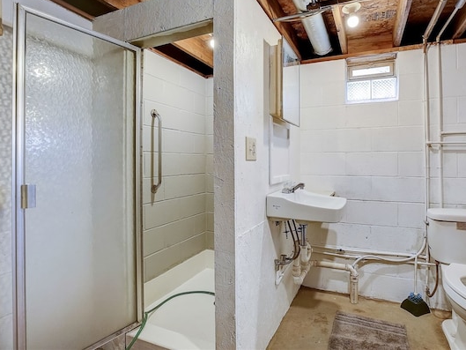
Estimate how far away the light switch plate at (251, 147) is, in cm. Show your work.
Edge pixels: (251, 137), (250, 161)
Real span: about 13.6 cm
Span in the image = sqrt((251 - 250)^2 + (161 - 137)^2) = 24 px
Focal length: about 250 px
Depth = focal length * real span / span in the image = 250 * 13.6 / 24 = 141.7 cm
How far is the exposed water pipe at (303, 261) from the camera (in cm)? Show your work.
Edge pixels: (310, 244), (294, 283)
Real span: about 32.6 cm
Span in the image = sqrt((310 - 294)^2 + (283 - 244)^2) = 42 px
Depth = focal length * real span / span in the image = 250 * 32.6 / 42 = 194.0 cm
